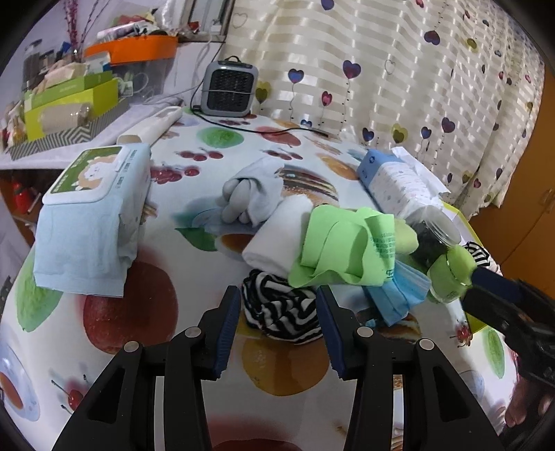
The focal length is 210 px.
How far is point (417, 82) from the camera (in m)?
0.459
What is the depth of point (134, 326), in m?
0.116
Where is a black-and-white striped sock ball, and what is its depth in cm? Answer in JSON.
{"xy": [281, 308], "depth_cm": 13.4}
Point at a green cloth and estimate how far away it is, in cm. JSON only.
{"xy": [340, 243], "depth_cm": 16.1}
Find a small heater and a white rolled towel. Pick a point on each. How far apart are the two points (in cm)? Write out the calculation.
Small heater: at (230, 86), depth ≈ 37.1 cm
White rolled towel: at (273, 235), depth ≈ 17.2 cm
Difference across the image ≈ 33.4 cm
Depth difference = 37.1 − 17.2 = 19.9 cm
Total distance = √(difference across the image² + depth difference²) = √(33.4² + 19.9²) = 38.9 cm
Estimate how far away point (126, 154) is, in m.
0.149
